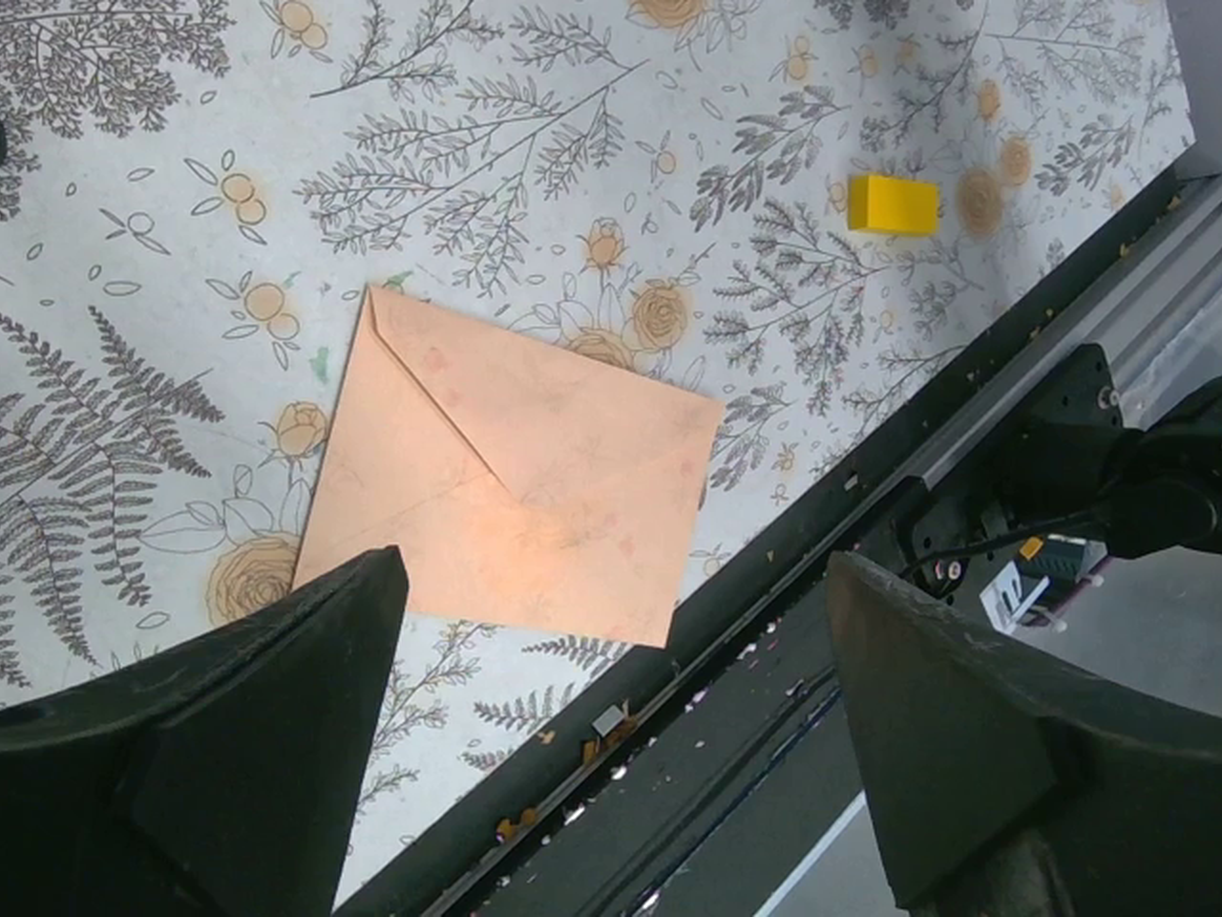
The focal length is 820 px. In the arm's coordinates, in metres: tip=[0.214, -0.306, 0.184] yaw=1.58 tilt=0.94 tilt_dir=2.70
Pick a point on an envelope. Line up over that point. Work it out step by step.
Envelope: at (514, 463)
Going straight down, the gripper lands at: (370, 495)
Gap right in the image: about 0.055 m
Gap up in the image: about 0.010 m
Image right, in the arm's axes = (cos(yaw), sin(yaw)) = (cos(1.58), sin(1.58)) = (-0.009, 1.000)
Image up, in the arm's axes = (-sin(yaw), cos(yaw)) = (-1.000, -0.009)
Move = gap right * image right + gap up * image up = 0.055 * (-0.009, 1.000) + 0.010 * (-1.000, -0.009) = (-0.010, 0.055) m
Goal = tip + move = (0.214, -0.306) + (-0.010, 0.055) = (0.204, -0.251) m
Length of the move = sqrt((-0.010)^2 + 0.055^2) = 0.056 m
Already lined up (within 0.02 m)? 0.056 >= 0.02, so no
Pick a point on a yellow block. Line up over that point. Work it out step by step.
Yellow block: at (890, 201)
Going straight down, the gripper lands at: (370, 495)
Gap right in the image: about 0.246 m
Gap up in the image: about 0.136 m
Image right, in the arm's axes = (cos(yaw), sin(yaw)) = (cos(1.58), sin(1.58)) = (-0.009, 1.000)
Image up, in the arm's axes = (-sin(yaw), cos(yaw)) = (-1.000, -0.009)
Move = gap right * image right + gap up * image up = 0.246 * (-0.009, 1.000) + 0.136 * (-1.000, -0.009) = (-0.138, 0.245) m
Goal = tip + move = (0.214, -0.306) + (-0.138, 0.245) = (0.076, -0.061) m
Length of the move = sqrt((-0.138)^2 + 0.245^2) = 0.281 m
Already lined up (within 0.02 m)? 0.281 >= 0.02, so no
